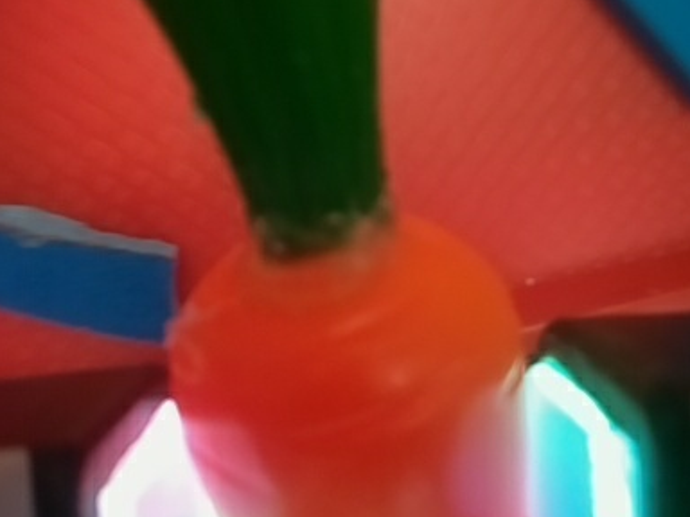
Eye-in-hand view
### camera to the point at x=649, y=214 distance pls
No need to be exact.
Around 0.20 m

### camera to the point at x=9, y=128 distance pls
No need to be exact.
Around 0.17 m

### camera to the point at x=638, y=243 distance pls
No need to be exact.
Around 0.20 m

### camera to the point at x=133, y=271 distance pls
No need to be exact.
Around 0.18 m

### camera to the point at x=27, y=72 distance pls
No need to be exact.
Around 0.16 m

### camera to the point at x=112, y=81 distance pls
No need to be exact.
Around 0.17 m

